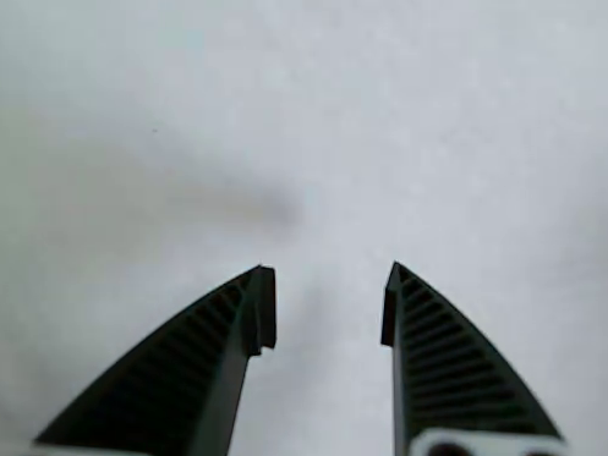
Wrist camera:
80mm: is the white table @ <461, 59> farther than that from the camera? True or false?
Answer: true
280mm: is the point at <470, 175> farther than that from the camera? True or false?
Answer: false
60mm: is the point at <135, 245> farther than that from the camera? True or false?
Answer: true
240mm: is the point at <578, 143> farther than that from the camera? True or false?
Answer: false
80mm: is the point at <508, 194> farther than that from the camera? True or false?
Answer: true
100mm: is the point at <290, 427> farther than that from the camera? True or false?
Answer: true
